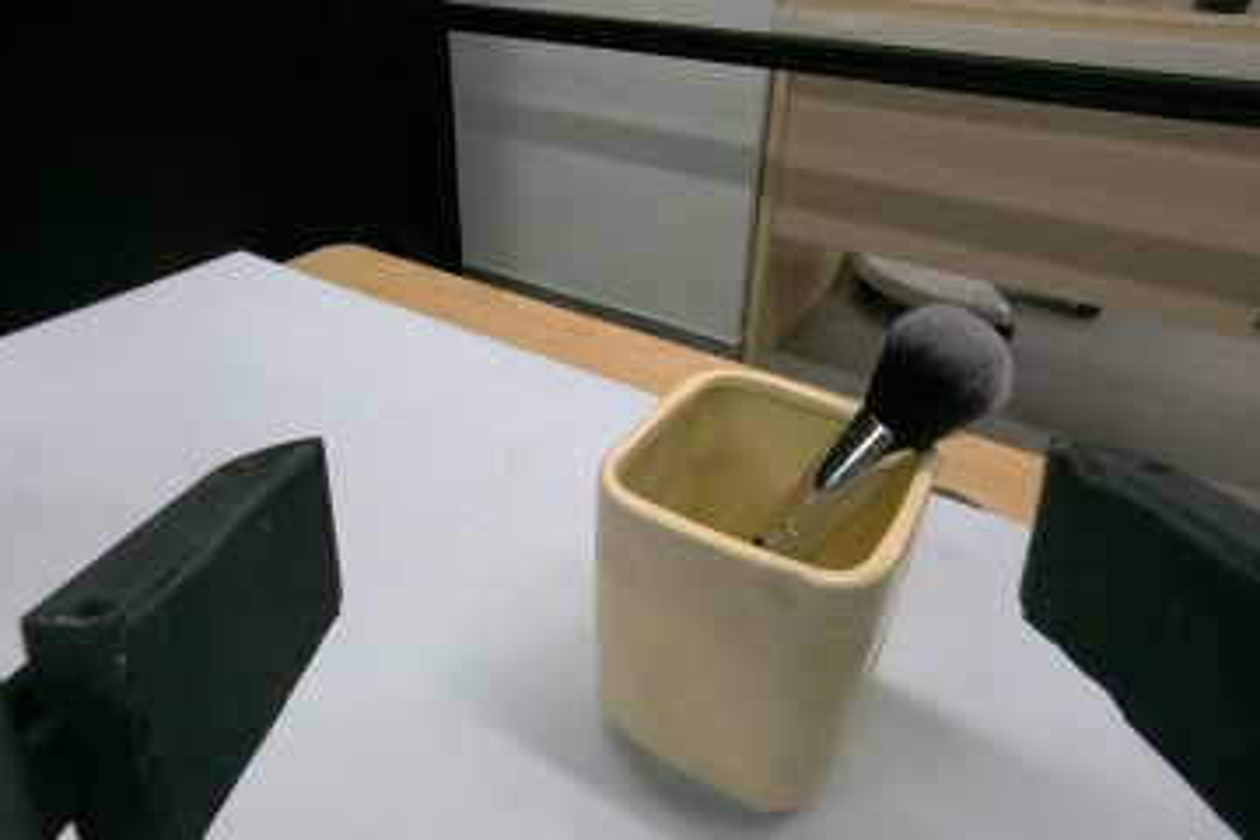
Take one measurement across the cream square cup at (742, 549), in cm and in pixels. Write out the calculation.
Actual size ≈ 12.6 cm
Edge pixels: (672, 762), (797, 387)
Size in the image = sqrt((797 - 672)^2 + (762 - 387)^2) = 395 px
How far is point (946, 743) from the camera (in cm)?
26.2
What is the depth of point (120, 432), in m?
0.41
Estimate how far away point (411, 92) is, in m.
1.51
